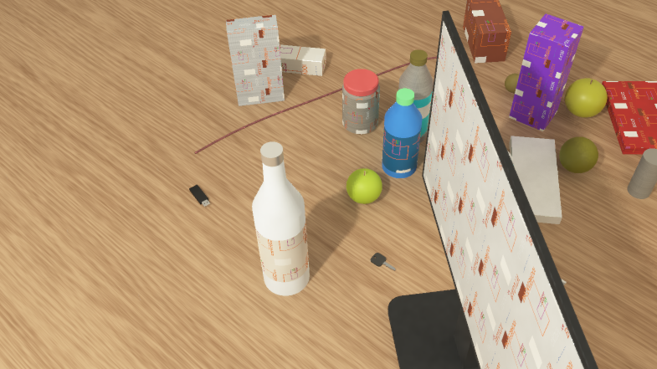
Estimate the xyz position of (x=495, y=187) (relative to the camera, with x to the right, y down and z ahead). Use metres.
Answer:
(0.177, 0.003, 0.734)

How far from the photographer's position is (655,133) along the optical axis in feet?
4.289

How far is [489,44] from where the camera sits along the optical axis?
145.0 cm

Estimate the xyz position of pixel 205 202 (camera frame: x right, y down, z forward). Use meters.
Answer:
(-0.222, 0.033, 1.235)

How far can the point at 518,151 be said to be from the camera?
1283mm

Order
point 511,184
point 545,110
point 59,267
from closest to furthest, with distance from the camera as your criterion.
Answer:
1. point 511,184
2. point 59,267
3. point 545,110

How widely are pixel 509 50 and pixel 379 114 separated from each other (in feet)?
1.155

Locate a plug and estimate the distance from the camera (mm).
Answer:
[199, 196], 1244 mm

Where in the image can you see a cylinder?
(647, 173)

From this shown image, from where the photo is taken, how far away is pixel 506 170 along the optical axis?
692 millimetres

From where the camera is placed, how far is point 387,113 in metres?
1.199

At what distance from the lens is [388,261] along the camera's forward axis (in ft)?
3.775

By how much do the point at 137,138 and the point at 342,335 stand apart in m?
0.594

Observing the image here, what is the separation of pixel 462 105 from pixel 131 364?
0.625 meters

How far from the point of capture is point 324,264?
1.149 metres

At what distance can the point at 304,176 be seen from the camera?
4.203 ft

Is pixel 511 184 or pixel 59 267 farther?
pixel 59 267

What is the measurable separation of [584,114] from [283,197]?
0.693m

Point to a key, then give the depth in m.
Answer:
(381, 261), 1.147 m

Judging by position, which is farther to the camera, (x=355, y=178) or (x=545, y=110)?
(x=545, y=110)
